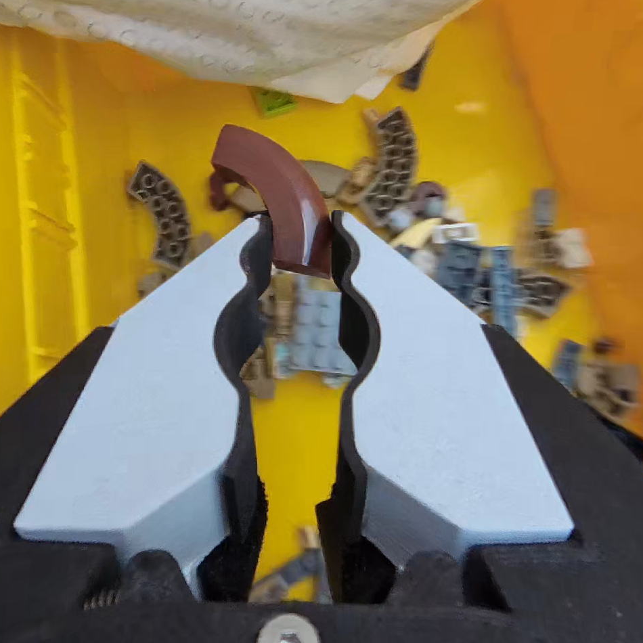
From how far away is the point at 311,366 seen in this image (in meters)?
0.213

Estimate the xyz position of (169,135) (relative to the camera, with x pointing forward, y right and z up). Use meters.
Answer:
(0.242, -0.071, 0.088)

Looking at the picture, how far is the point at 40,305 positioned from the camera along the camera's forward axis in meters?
0.162

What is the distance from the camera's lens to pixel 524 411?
0.081 m

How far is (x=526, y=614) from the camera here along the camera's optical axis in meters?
0.060

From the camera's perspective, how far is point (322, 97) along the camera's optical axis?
0.738 ft

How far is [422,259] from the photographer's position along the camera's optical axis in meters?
0.220

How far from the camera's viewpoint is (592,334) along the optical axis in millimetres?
222

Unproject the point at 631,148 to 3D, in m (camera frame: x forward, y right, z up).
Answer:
(0.181, 0.104, 0.060)

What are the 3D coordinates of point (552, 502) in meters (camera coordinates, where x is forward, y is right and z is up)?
(0.070, 0.028, -0.021)

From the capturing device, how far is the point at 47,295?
16.7cm

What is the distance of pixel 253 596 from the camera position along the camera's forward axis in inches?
8.37
